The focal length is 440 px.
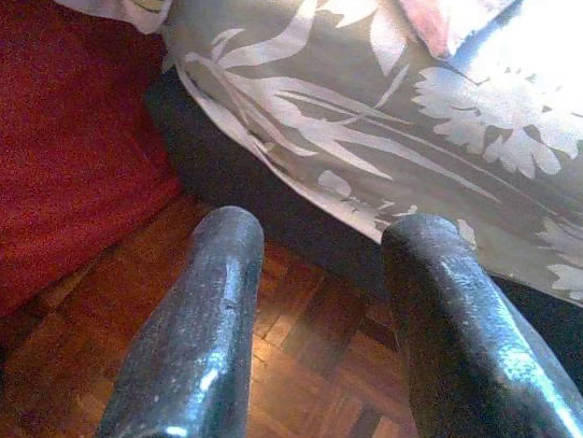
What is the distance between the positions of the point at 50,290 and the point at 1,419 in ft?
0.54

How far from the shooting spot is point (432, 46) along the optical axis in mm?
237

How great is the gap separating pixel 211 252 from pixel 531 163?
0.25m

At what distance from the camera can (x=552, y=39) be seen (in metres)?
0.23

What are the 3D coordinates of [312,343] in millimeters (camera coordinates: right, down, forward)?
(26, 160, 558)

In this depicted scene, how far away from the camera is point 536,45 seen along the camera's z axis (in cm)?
23.5

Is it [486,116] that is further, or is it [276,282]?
[276,282]

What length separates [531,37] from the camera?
0.773 feet

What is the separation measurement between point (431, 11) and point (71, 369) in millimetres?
571

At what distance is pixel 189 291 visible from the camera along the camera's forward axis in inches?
2.64

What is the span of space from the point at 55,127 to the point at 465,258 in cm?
50.7

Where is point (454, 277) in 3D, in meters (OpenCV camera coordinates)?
(0.027, 0.009, 0.071)

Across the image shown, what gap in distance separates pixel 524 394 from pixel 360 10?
0.858 feet

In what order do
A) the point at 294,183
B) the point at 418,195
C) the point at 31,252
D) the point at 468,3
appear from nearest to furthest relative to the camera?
1. the point at 468,3
2. the point at 418,195
3. the point at 294,183
4. the point at 31,252

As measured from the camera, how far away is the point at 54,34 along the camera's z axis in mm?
432

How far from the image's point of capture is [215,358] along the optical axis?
0.06 metres

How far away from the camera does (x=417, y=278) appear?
8.0 centimetres

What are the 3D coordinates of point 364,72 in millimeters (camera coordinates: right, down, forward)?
(48, -97, 285)

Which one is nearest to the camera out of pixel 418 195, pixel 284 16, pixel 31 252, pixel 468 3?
pixel 468 3

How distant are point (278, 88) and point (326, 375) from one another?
0.36 meters

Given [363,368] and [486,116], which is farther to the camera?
[363,368]

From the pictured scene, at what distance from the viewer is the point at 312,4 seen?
279 millimetres

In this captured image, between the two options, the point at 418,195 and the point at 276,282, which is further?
the point at 276,282
